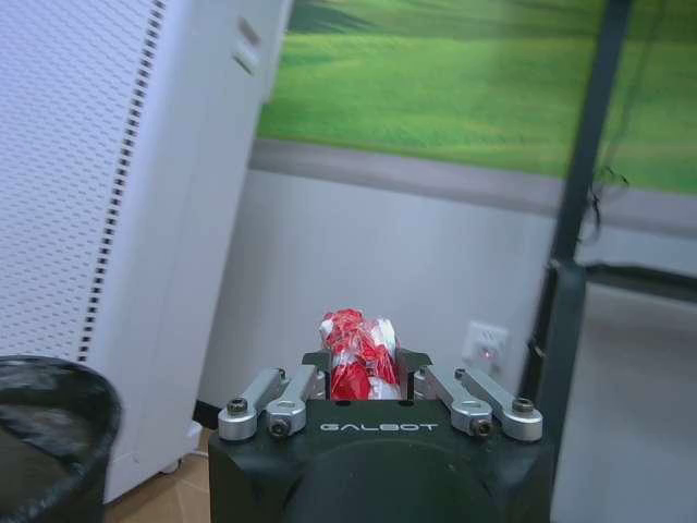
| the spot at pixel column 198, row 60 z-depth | 63.4 centimetres. |
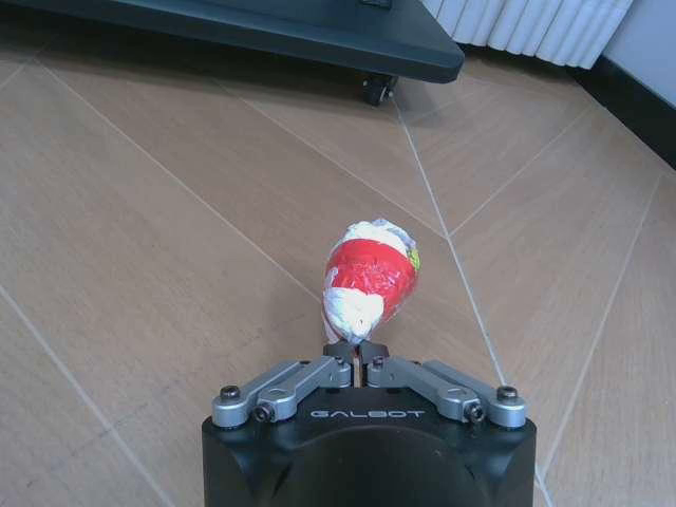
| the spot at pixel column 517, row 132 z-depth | 55.8 centimetres. |
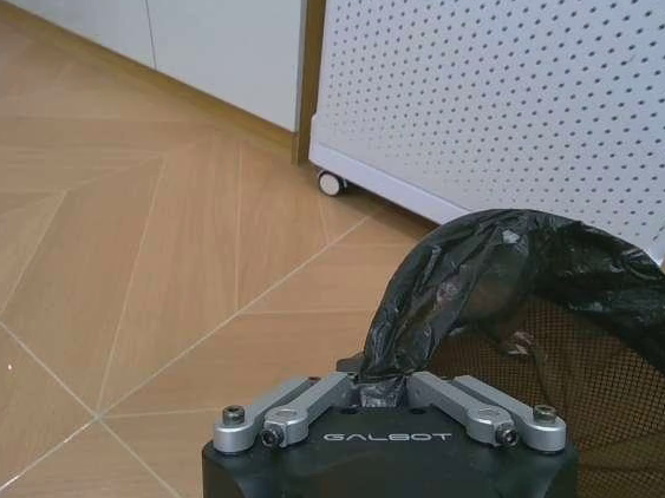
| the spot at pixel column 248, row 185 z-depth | 84.6 centimetres. |
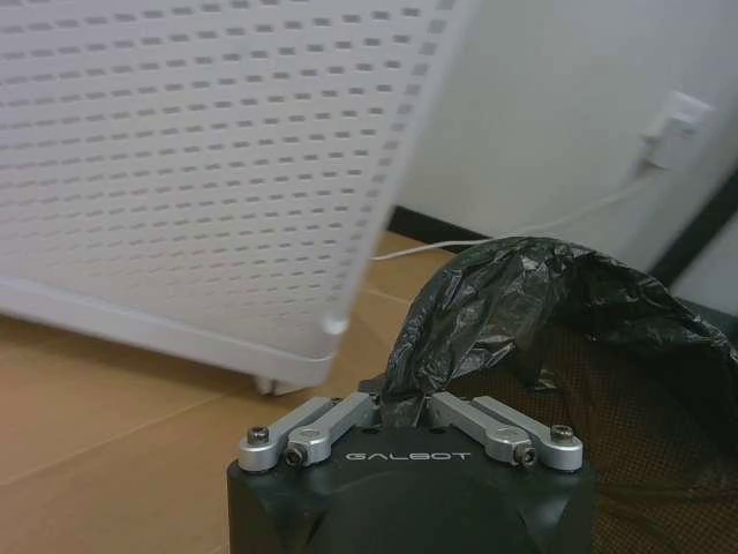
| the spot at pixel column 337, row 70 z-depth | 30.6 centimetres. |
